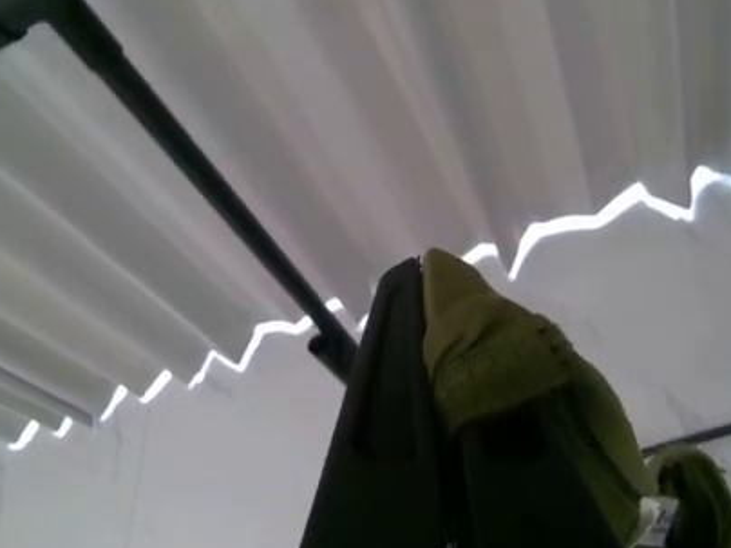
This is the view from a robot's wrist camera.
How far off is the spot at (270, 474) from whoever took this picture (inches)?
approx. 55.3 in
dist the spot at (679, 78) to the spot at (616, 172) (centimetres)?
approx. 26.9 cm
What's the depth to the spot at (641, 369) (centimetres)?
approx. 118.8 cm
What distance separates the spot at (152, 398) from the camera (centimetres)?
approx. 171.5 cm
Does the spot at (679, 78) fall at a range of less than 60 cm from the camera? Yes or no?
no
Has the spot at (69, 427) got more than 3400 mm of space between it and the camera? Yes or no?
no
